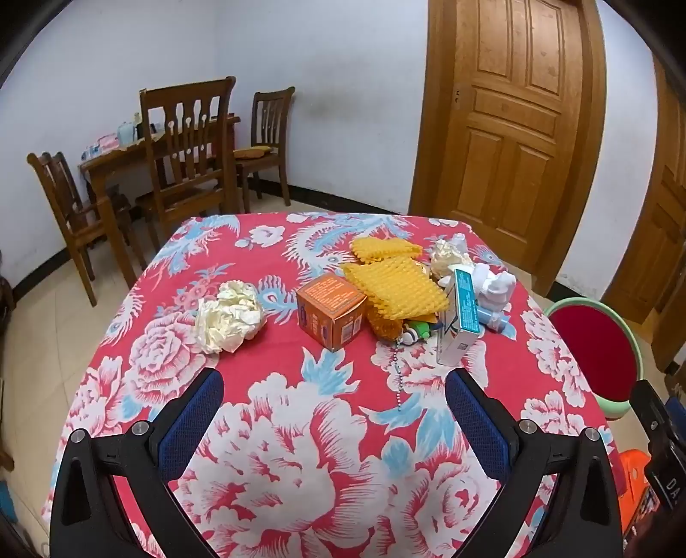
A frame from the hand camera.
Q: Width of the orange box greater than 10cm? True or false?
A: False.
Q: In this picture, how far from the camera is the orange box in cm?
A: 21.5cm.
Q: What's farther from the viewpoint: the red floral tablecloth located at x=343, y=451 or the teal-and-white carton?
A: The teal-and-white carton.
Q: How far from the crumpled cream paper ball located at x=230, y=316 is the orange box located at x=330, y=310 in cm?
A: 8.7cm.
